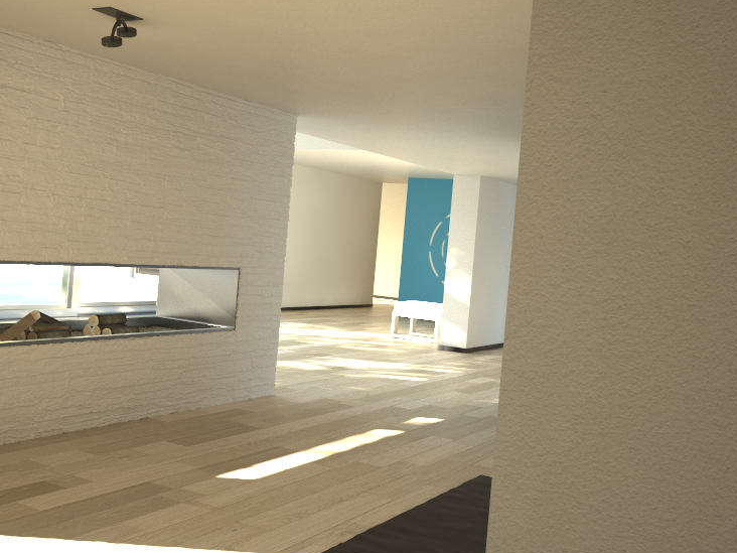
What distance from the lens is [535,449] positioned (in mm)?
1606

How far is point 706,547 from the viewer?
1.47m

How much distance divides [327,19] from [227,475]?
2.06 m

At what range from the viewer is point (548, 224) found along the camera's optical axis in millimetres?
1597

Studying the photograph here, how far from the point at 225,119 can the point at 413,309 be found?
5593mm

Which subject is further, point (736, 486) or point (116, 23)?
point (116, 23)

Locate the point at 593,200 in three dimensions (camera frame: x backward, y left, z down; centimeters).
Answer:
(-156, -39, -13)

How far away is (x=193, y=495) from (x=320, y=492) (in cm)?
56

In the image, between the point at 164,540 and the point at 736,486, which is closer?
the point at 736,486

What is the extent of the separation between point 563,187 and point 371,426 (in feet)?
13.2

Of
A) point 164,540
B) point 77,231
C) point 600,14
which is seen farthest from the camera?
point 77,231

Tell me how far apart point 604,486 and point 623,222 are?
0.45 metres

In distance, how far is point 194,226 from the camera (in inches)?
209

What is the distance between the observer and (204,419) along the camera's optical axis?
523cm

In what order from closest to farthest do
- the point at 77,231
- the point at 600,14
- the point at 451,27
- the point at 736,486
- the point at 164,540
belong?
the point at 736,486, the point at 600,14, the point at 164,540, the point at 451,27, the point at 77,231

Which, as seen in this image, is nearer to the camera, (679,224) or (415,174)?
(679,224)

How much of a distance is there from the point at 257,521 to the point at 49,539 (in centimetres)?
78

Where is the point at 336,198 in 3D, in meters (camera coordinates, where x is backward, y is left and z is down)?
(-14.39, 0.51, -1.25)

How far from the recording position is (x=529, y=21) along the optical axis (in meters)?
3.22

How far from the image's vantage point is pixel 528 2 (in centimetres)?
298

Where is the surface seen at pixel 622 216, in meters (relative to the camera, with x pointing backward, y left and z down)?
(-1.53, -0.43, -0.10)

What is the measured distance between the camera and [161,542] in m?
3.14

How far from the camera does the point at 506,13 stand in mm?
3139
